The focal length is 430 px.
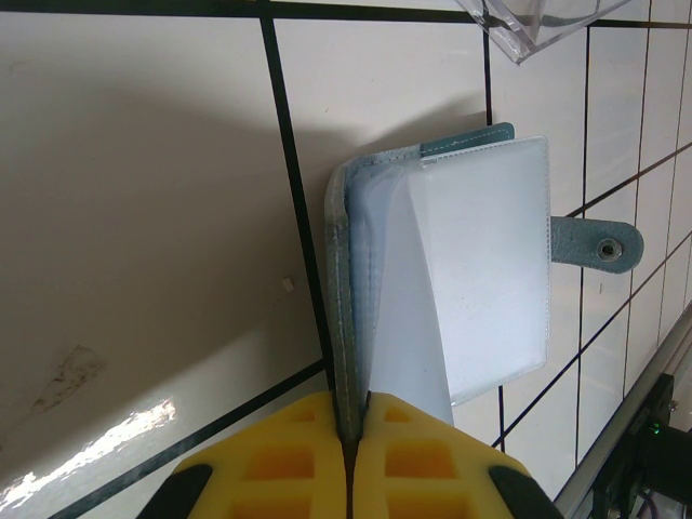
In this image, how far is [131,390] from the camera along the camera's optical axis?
9.7 cm

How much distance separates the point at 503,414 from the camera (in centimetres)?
22.3

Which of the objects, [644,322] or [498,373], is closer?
[498,373]

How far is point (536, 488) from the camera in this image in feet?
0.19

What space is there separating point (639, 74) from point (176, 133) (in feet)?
1.04

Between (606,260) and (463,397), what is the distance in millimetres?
74

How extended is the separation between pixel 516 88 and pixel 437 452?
16.9cm

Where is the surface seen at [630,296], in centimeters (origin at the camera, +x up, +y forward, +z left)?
(-2.8, 34.5, -23.4)

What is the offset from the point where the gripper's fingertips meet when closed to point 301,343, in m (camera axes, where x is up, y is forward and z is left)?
(0.010, 0.034, 0.014)

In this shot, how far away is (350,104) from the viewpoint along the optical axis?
127mm

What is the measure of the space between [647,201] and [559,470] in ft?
0.72

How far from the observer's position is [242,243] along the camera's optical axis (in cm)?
11.1

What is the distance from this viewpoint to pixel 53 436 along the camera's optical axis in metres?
0.09

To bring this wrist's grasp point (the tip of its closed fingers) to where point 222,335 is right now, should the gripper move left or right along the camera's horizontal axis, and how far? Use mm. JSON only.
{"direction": "left", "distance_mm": 33}

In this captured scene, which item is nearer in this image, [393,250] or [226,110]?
[226,110]

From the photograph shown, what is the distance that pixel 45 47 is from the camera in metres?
0.08

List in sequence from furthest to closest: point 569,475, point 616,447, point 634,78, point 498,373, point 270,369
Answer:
1. point 616,447
2. point 569,475
3. point 634,78
4. point 498,373
5. point 270,369

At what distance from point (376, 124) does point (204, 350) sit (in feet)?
0.28

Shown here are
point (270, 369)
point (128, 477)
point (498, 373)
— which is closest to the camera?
point (128, 477)

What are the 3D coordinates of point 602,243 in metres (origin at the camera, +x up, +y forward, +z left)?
(0.007, 0.157, -0.096)

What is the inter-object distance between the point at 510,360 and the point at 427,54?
0.395ft

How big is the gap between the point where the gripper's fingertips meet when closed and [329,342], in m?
0.04

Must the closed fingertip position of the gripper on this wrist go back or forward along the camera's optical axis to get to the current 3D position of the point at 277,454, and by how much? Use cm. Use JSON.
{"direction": "back", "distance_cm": 2.4}

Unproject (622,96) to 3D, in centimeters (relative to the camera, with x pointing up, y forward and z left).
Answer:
(10.5, 27.0, -17.7)

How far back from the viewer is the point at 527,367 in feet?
0.58

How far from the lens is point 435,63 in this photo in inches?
5.87

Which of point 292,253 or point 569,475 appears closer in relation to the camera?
point 292,253
